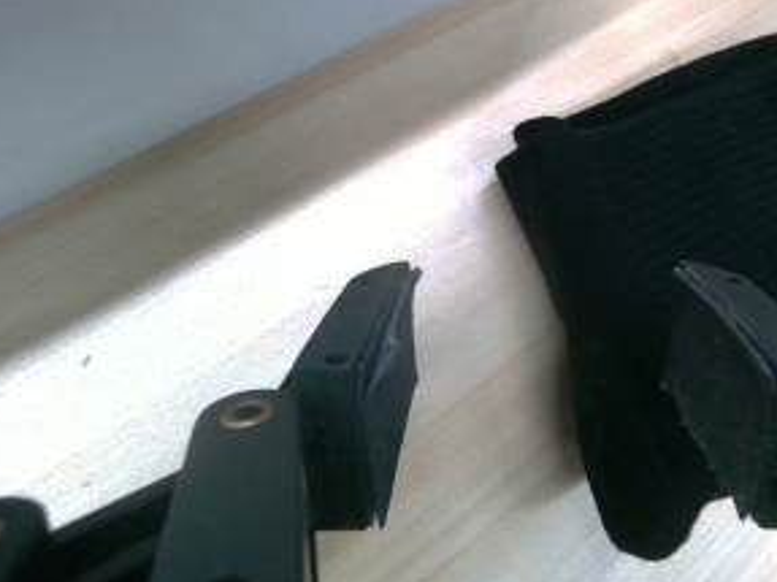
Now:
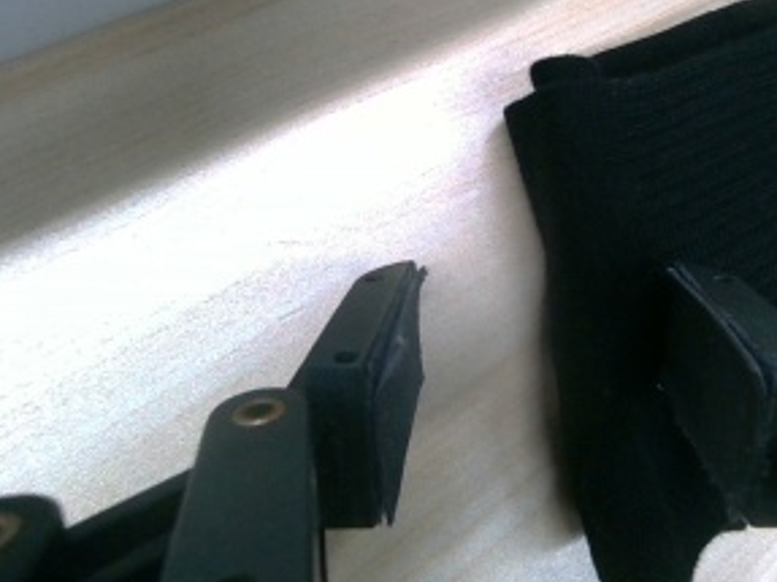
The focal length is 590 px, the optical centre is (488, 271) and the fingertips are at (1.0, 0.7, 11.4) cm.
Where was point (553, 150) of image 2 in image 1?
[540, 186]
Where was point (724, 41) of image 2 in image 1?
[669, 98]
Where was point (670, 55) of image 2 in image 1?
[626, 111]
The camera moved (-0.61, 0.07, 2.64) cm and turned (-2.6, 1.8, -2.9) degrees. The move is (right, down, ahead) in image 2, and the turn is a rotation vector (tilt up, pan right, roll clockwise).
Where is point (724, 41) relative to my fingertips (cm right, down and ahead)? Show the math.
Same point in image 1: (669, 98)
Lens distortion: small
Corrected for the turn = (669, 98) rotated by (2.6, -1.8, 2.9) degrees = (661, 79)
Disparity in x = 661 - 724 = -63 px
Pixels from centre = 661 - 488 = 173 px
Depth = (focal length · move right - pixels from centre · move ahead) / disparity = (590 · (-0.61) - 173 · 2.64) / (-63) = (-359.9 - 456.72) / (-63) = -816.62 / (-63) = 13.0 cm
Right of the camera = (x - centre x) · depth / focal length = (724 - 488) · 13.0 / 590 = 5.2 cm
Down from the camera = (y - centre y) · depth / focal length = (41 - 271) · 13.0 / 590 = -5.1 cm
From the fingertips = (right, down, depth) - fingertips = (5.2, -5.1, 13.0) - (1.0, 0.7, 11.4) = (4.2, -5.8, 1.6) cm
Between the fingers? no
